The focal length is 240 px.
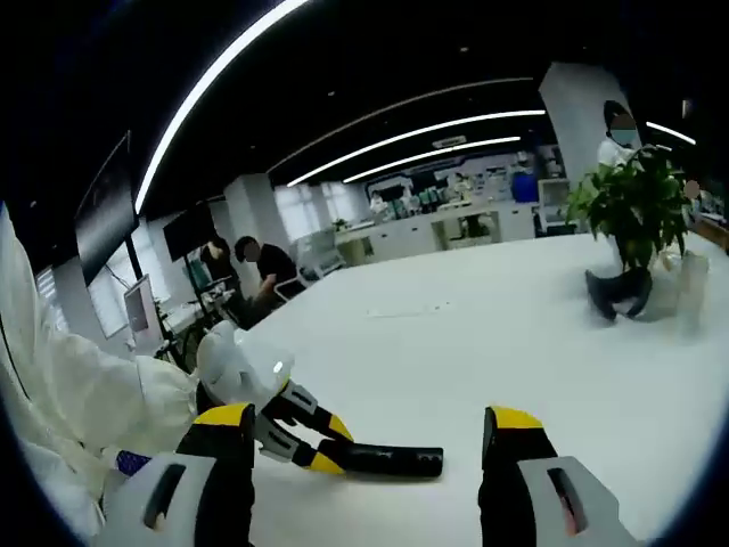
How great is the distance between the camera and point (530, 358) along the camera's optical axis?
0.310 metres

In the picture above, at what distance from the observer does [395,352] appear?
457mm

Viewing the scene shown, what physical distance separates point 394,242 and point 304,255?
0.992 m

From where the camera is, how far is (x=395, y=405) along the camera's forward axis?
32.8 cm

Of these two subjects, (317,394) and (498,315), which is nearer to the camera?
(317,394)

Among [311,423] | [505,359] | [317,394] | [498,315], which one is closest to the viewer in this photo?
[311,423]

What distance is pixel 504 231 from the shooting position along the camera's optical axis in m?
2.089

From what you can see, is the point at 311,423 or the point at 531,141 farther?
the point at 531,141

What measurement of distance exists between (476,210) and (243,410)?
2546mm

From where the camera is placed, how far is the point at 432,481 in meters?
0.195

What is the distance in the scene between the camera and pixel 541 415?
0.697 feet

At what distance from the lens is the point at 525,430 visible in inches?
2.86

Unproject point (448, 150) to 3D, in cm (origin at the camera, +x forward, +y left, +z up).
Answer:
(397.5, -161.0, 278.5)

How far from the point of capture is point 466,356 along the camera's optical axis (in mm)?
378

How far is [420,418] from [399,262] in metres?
0.841

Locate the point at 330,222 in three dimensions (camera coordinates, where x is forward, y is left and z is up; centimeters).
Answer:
(451.4, 69.5, 134.3)

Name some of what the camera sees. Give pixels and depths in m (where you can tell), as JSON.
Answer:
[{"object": "white sleeve", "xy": [68, 388]}, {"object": "table", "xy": [535, 342], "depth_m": 0.335}, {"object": "plant", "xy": [632, 205]}]

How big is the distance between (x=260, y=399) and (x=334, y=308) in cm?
62.1
